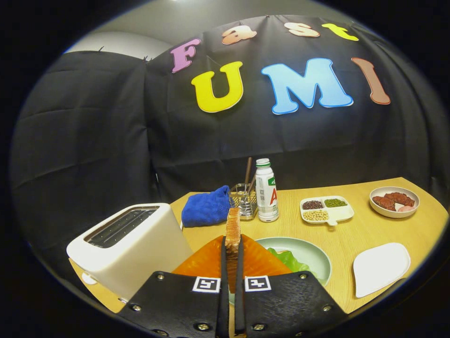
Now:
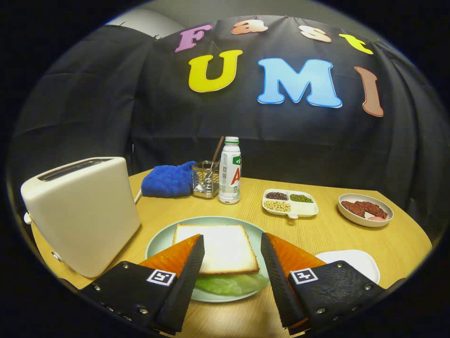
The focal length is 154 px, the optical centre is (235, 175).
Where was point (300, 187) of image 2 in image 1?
[332, 190]
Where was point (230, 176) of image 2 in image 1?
[268, 197]
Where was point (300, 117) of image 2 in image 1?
[317, 122]
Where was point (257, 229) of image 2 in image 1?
[302, 242]
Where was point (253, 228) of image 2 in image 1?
[299, 242]
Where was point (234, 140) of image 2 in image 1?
[266, 163]
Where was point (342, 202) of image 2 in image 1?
[373, 198]
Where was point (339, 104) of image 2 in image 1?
[350, 102]
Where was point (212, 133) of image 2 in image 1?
[236, 153]
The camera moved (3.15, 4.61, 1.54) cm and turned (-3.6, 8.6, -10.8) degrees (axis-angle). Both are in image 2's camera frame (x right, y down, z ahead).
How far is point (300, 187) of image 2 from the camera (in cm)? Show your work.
Match in image 1: (332, 190)
Lens distortion: too large to triangulate
Depth ≈ 57.8 cm
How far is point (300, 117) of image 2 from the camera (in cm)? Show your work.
Match in image 1: (317, 122)
Lens distortion: too large to triangulate
Depth ≈ 53.9 cm
